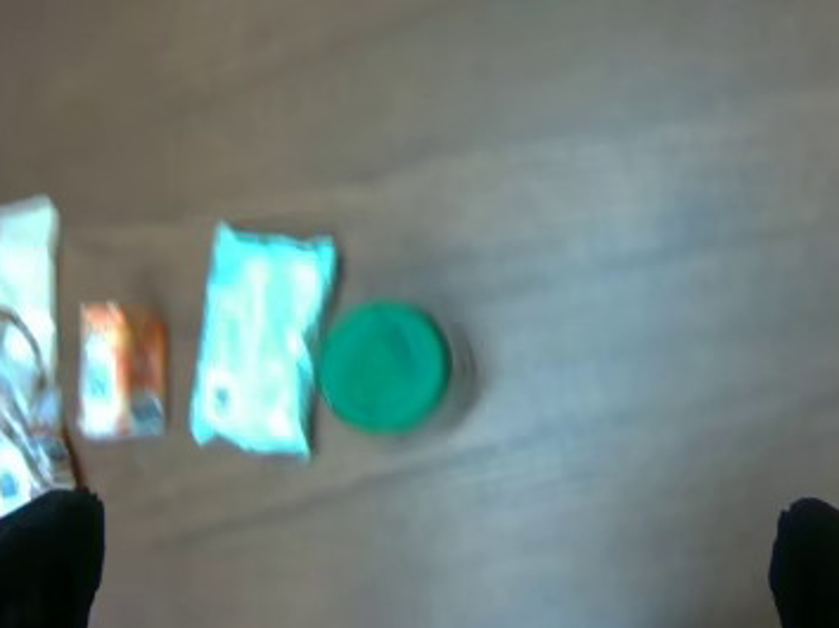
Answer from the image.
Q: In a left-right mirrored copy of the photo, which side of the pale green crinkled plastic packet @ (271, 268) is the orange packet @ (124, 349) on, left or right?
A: Right
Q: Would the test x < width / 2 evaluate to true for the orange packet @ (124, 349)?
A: Yes
